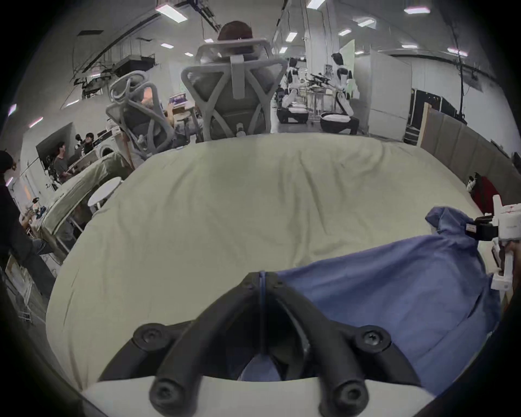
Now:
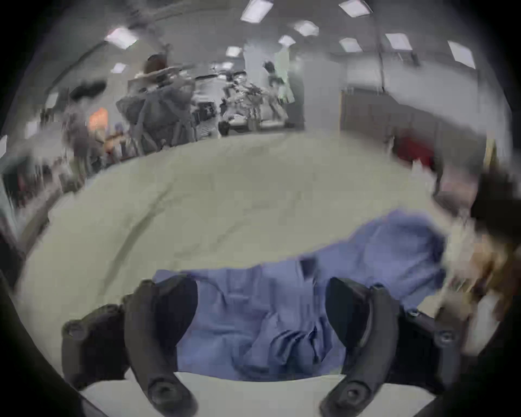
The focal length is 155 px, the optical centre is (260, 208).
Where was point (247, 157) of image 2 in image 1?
[369, 183]
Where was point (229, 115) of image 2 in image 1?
[289, 102]
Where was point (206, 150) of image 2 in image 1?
[310, 156]
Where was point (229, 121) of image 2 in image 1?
[289, 109]
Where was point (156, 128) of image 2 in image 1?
[231, 111]
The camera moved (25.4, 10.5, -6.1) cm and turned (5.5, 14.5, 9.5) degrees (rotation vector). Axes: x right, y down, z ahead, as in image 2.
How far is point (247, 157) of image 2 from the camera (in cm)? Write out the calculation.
Same point in image 1: (369, 183)
Lens distortion: too large to triangulate
Estimated depth ~ 53.5 cm
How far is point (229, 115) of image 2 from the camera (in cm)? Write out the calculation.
Same point in image 1: (289, 102)
Lens distortion: too large to triangulate
Estimated depth ~ 322.4 cm
